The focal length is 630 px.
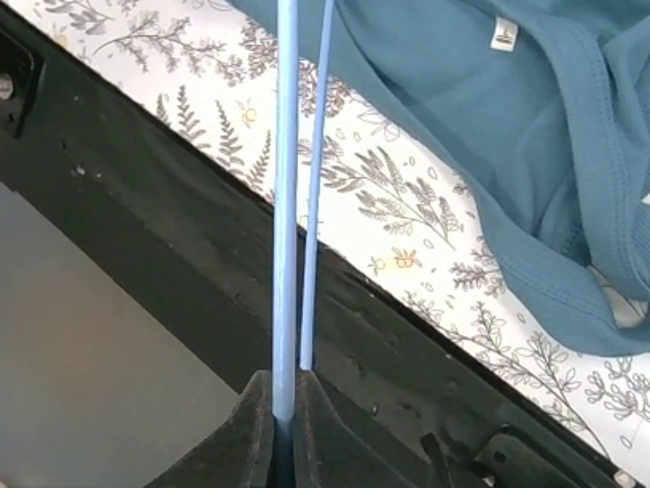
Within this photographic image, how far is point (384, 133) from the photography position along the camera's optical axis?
0.343 m

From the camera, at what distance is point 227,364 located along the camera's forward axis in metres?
0.416

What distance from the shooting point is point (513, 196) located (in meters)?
0.304

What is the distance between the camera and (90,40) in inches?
17.25

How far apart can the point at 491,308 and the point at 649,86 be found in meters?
0.123

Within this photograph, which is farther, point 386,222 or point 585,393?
point 386,222

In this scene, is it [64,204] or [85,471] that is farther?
[85,471]

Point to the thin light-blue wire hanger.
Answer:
[285,150]

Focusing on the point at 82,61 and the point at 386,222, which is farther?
the point at 82,61

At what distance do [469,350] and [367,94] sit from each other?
0.146 meters

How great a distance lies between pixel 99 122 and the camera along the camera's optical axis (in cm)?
44.6

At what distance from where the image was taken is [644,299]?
26.4 cm

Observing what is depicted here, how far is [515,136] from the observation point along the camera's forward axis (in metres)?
0.308

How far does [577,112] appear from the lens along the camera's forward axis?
0.881 feet

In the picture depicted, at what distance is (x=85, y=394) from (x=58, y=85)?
242 millimetres

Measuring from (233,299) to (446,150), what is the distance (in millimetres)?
168

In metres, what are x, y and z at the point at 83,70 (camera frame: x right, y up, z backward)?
(-0.172, 0.123, -0.449)

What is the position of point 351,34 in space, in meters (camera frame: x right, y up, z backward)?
(0.013, 0.106, -0.330)
